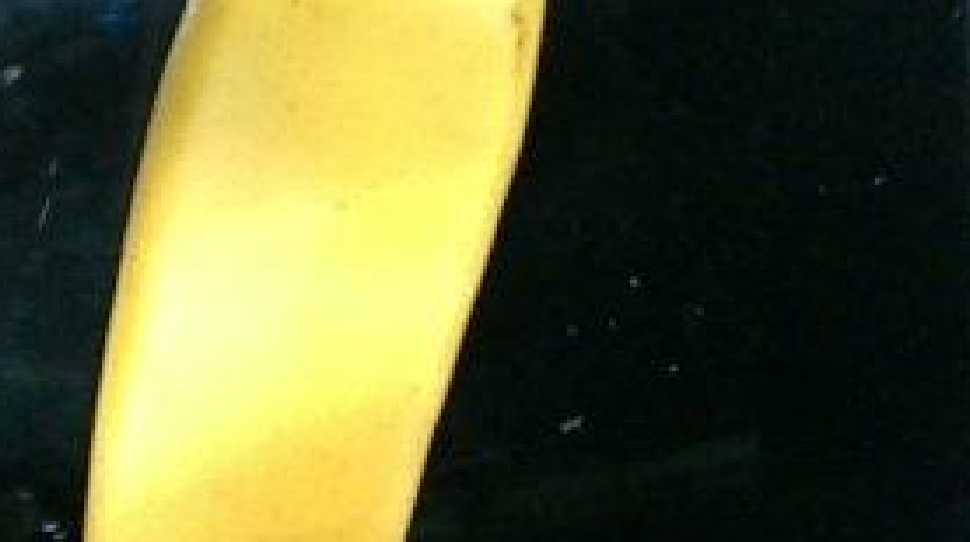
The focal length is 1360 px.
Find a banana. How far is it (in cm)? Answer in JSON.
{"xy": [341, 103], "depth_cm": 12.5}
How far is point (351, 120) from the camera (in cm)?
12.5
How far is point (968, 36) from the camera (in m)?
0.205
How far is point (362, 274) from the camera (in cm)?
12.7
